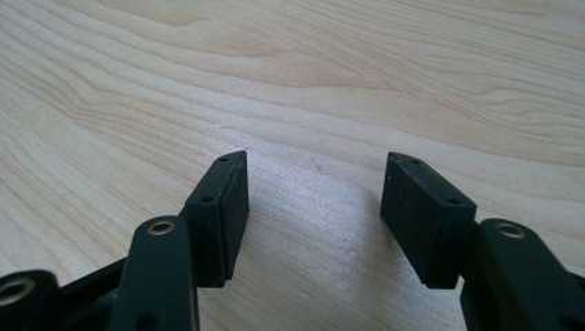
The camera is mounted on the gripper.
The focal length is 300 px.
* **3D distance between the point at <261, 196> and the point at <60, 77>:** 11.5cm
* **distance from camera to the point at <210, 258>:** 7.0cm
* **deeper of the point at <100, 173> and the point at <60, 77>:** the point at <60, 77>
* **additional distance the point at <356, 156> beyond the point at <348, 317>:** 2.8cm
